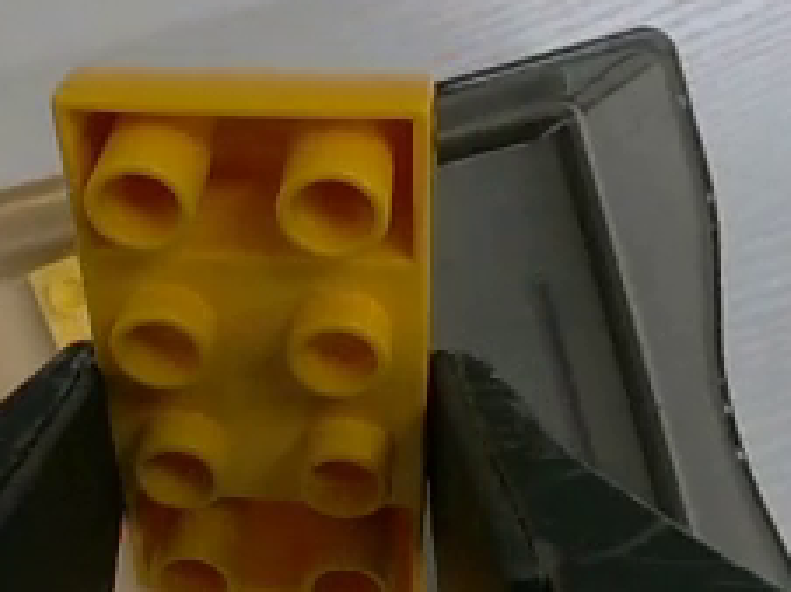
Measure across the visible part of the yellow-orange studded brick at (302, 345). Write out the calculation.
Real span ≈ 3.1 cm
Edges: (94, 341), (427, 348)
Span in the image = sqrt((427 - 94)^2 + (348 - 341)^2) = 333 px
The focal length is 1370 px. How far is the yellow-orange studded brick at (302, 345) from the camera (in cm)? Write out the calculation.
Distance = focal length * real span / span in the image = 1370 * 3.1 / 333 = 12.8 cm
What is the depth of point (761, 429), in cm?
31.7
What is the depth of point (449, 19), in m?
0.32
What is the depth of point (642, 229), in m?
0.32
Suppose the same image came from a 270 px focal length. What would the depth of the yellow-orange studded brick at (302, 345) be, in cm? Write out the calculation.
Distance = focal length * real span / span in the image = 270 * 3.1 / 333 = 2.5 cm
